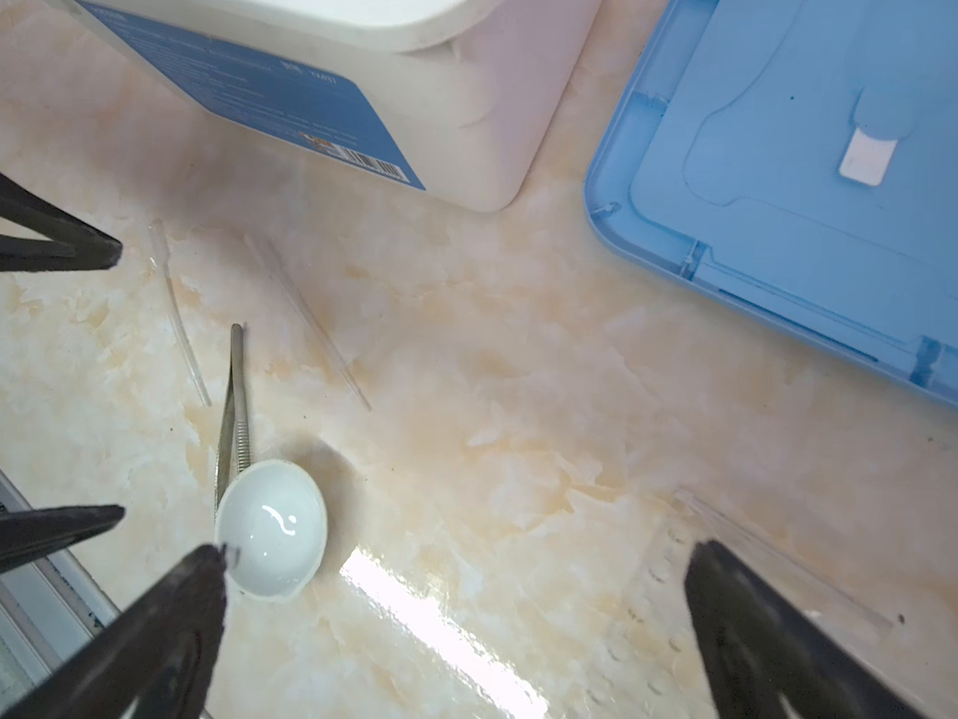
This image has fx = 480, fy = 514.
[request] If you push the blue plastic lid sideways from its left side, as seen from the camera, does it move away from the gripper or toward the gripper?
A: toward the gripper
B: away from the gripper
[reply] B
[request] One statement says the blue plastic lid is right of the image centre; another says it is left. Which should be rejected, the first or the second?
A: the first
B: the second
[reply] B
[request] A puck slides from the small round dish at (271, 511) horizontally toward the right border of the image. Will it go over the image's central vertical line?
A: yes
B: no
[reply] A
